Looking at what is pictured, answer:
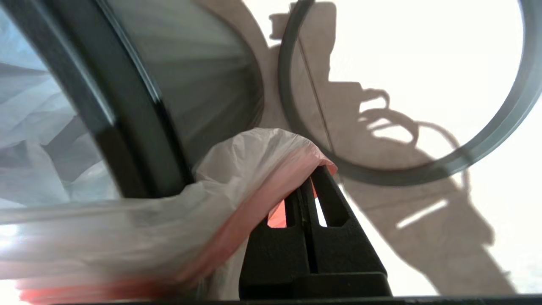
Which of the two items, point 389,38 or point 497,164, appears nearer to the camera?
point 389,38

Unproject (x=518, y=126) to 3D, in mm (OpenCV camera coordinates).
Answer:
(236, -26, 257)

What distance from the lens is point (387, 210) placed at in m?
0.311

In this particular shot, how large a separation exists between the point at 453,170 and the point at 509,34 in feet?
0.427

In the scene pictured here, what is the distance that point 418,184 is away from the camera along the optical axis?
293mm

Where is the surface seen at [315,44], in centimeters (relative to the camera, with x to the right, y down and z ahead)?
(4.1, -9.9, 24.7)

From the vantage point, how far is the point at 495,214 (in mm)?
302

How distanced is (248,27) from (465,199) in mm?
291

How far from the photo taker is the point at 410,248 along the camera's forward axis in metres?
0.332

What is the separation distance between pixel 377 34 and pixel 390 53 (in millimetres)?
21

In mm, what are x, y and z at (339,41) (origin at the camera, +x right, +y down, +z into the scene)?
(61, -101, 244)

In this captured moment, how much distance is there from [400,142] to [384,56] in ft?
0.285

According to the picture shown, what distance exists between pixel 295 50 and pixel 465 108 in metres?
0.170

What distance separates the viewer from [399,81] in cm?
25.3

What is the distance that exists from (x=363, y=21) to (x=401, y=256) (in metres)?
0.277

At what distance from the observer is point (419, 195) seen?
0.300 m

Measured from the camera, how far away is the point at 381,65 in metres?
0.249

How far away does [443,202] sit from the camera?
0.986 ft

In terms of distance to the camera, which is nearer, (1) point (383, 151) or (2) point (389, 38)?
(2) point (389, 38)

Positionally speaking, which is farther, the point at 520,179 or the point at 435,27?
the point at 520,179

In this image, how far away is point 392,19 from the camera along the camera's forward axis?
0.233 meters
